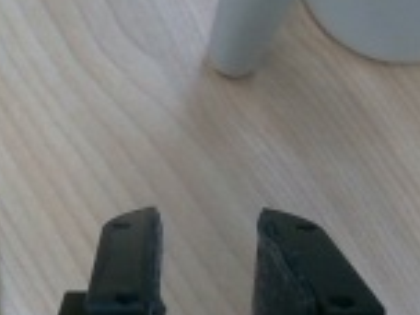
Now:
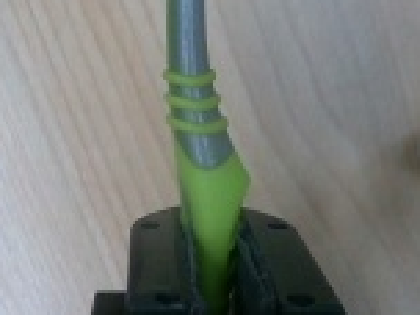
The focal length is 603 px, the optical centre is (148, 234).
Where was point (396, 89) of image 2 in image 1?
[185, 14]
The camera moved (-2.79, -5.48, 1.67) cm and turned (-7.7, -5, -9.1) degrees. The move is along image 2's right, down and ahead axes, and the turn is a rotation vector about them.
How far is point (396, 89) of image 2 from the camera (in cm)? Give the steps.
Match in image 1: (185, 14)
Lens distortion: small
With the camera's turn undone = (185, 14) rotated by (7.7, 5, 9.1) degrees = (286, -72)
Disparity in y = -72 - 89 = -161 px
Pixels from centre = -72 - 234 = -306 px
Depth = (focal length * move down - pixels from centre * move ahead) / disparity = (603 * (-5.48) - (-306) * 1.67) / (-161) = (-3304.44 - (-511.02)) / (-161) = -2793.42 / (-161) = 17.4 cm
